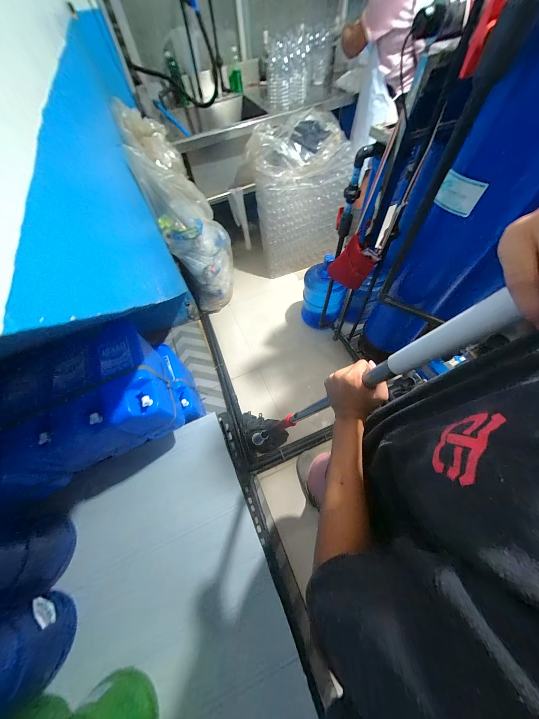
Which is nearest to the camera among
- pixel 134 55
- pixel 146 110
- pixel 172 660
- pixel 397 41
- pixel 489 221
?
pixel 489 221

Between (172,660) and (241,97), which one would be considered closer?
(172,660)

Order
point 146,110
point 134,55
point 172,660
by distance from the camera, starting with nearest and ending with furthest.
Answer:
1. point 172,660
2. point 146,110
3. point 134,55

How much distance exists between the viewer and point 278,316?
1905 mm

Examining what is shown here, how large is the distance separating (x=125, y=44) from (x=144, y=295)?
152.2 centimetres

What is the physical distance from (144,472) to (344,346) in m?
1.254

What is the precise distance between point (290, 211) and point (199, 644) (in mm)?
2079

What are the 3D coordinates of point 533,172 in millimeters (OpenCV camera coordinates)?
(662, -469, 585)

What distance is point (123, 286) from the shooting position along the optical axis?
136.3cm

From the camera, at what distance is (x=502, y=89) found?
0.492 m

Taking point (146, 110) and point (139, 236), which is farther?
point (146, 110)

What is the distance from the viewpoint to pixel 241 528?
0.933 meters

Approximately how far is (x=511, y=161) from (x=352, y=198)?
0.431m

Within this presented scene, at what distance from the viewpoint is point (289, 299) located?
1913 millimetres

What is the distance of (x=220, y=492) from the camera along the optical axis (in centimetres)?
96.6

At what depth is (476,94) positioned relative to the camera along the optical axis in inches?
19.75

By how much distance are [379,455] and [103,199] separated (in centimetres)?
144.1

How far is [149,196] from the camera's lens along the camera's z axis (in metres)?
1.081

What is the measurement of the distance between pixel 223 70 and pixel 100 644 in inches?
108.81

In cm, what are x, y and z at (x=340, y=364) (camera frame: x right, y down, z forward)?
(44.2, 3.2, 145.8)

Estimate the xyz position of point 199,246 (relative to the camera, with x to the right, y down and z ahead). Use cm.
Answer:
(-39.2, -62.7, 129.6)

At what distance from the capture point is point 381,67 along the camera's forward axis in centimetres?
110.5

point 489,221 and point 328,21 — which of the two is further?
point 328,21
